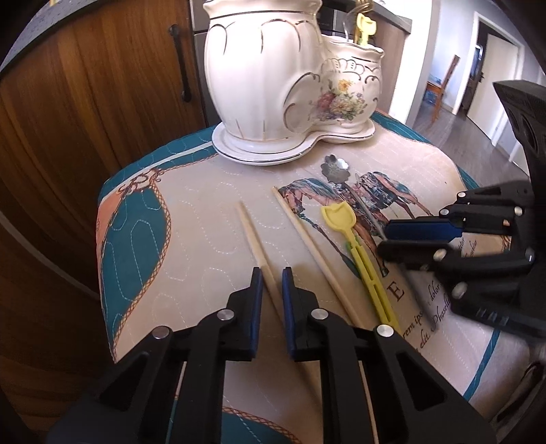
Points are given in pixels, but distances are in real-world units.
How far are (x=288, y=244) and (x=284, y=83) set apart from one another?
0.108m

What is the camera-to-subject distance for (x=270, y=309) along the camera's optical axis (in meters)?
0.117

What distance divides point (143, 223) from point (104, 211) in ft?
0.211

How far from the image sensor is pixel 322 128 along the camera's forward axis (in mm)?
186

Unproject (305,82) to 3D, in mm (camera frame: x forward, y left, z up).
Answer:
(116, -24, 95)

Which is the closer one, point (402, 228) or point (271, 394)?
point (271, 394)

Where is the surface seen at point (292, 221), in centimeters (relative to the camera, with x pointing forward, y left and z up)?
(15.2, -1.6, 0.2)

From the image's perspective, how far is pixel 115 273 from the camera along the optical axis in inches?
4.79

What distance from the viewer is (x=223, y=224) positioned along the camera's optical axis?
0.498 ft

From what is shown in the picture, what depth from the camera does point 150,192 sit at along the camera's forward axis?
0.543 ft

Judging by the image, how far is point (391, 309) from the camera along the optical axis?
0.106m

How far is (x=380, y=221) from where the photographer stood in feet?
0.504

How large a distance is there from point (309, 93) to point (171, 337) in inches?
6.36

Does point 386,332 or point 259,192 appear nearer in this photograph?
point 386,332

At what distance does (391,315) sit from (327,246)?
2.54 inches

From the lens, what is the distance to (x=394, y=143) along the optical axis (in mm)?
223

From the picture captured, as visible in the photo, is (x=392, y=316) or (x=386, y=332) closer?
(x=386, y=332)
